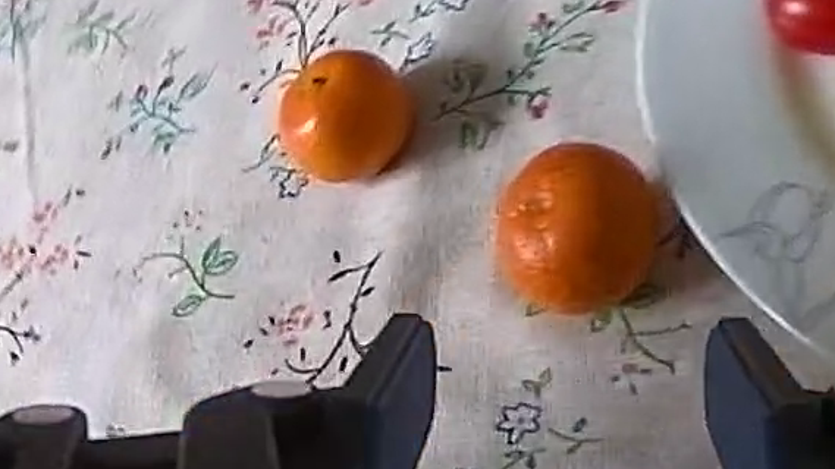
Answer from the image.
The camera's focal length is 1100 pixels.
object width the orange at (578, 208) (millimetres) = 32
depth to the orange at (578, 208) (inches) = 8.1
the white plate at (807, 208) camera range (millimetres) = 204
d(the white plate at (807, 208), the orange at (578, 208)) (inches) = 1.7
